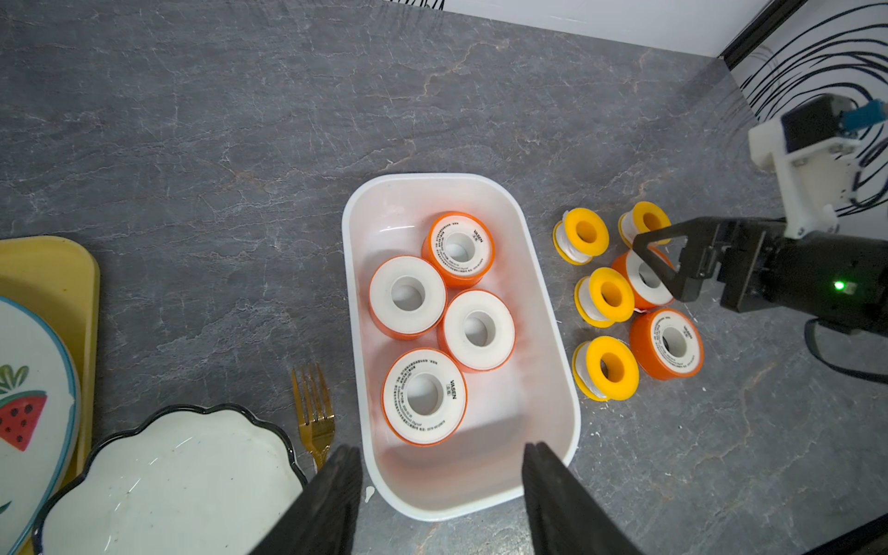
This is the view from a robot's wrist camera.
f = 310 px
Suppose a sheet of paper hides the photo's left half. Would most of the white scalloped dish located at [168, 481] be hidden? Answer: yes
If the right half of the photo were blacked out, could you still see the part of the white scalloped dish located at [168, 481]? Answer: yes
